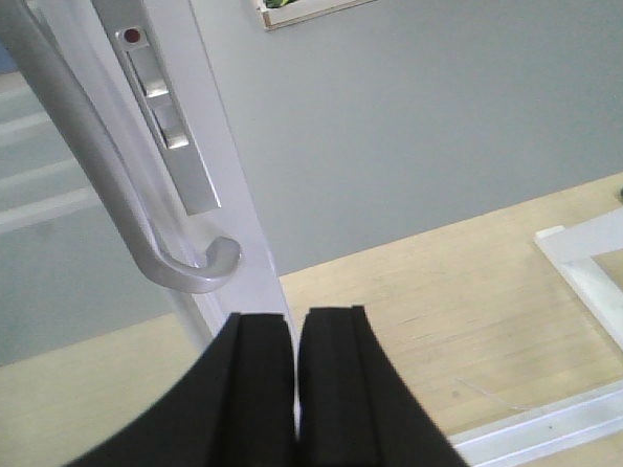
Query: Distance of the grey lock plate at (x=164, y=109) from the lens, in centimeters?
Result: about 33.5cm
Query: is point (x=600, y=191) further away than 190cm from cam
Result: no
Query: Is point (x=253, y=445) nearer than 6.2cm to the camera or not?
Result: no
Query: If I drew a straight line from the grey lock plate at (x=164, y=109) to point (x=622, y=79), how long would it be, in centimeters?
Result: about 180.4cm
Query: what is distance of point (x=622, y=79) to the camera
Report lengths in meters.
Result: about 1.702m
